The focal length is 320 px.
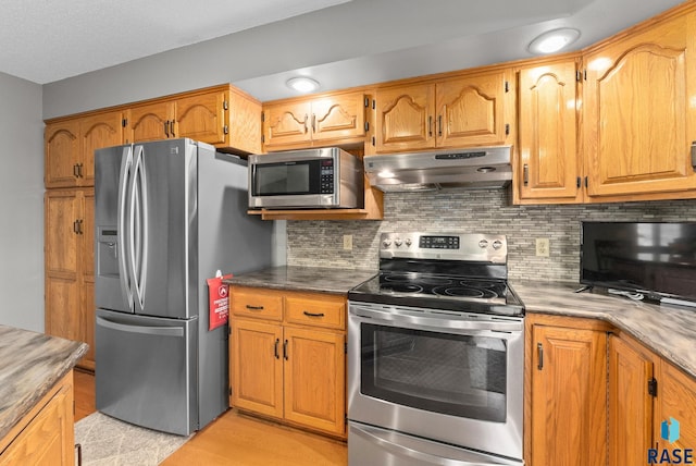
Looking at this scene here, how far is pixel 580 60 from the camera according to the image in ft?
5.59

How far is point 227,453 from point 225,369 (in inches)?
19.2

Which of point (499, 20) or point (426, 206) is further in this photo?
point (426, 206)

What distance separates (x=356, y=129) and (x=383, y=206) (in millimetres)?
599

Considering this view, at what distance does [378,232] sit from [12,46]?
287cm

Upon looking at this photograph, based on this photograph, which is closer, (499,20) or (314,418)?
(499,20)

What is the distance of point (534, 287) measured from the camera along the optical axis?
1.84 metres

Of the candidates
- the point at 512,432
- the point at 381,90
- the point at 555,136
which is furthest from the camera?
the point at 381,90

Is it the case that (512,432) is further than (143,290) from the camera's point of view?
No

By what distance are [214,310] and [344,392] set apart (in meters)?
0.93

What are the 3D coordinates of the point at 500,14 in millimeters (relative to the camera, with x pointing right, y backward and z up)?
(707, -1497, 1009)

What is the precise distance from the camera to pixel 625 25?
4.94 feet

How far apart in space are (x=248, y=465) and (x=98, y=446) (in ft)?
2.95

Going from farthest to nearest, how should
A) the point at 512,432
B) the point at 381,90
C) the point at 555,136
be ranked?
the point at 381,90
the point at 555,136
the point at 512,432

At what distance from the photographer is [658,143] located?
1454mm

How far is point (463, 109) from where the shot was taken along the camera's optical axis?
6.21 feet

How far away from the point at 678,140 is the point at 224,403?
110 inches

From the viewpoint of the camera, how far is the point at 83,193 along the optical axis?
2.71m

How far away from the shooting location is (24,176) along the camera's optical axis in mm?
2746

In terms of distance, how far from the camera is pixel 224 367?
213 centimetres

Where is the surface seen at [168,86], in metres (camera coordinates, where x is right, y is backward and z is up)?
(-1.27, -2.29, 1.03)

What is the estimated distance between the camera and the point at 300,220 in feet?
8.68

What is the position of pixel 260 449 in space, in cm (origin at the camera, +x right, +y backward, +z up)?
(-50, -184, -123)
